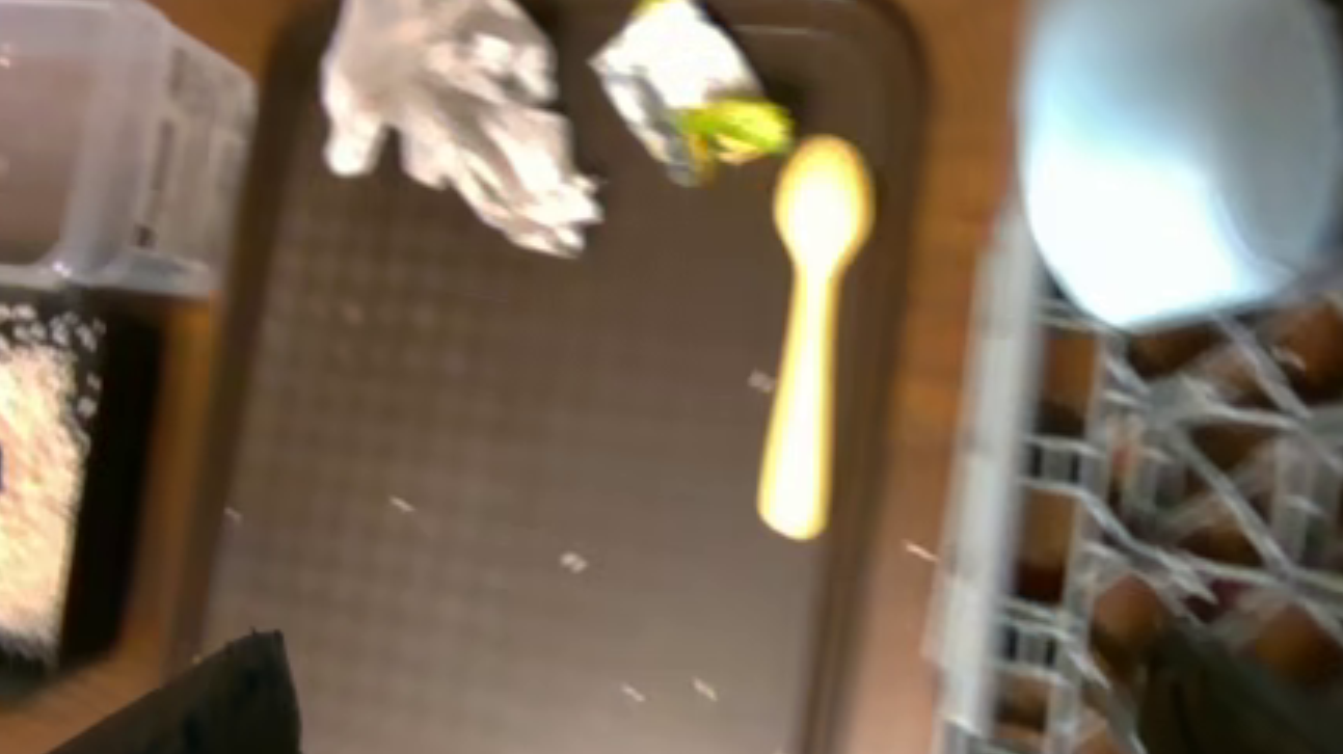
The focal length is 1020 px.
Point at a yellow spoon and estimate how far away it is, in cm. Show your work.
Location: (821, 185)
Edges: (803, 538), (828, 137)
Apparent size = sqrt((828 - 803)^2 + (538 - 137)^2) = 402 px
Actual size: about 16.1 cm
Distance = focal length * actual size / apparent size = 1020 * 16.1 / 402 = 40.9 cm
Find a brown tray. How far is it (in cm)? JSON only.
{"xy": [565, 634], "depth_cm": 41.9}
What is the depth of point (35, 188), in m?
0.508
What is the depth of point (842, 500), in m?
0.397
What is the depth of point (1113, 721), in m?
0.358
